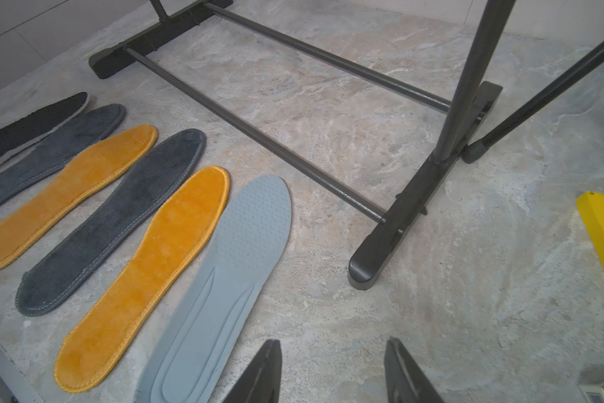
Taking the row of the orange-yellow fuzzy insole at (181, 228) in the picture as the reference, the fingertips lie below it.
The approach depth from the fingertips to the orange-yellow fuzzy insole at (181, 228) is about 6.9 inches.
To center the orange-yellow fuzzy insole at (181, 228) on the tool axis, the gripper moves 6.9 inches to the left and 2.0 inches down.
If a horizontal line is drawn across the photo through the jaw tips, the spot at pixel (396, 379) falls below it.
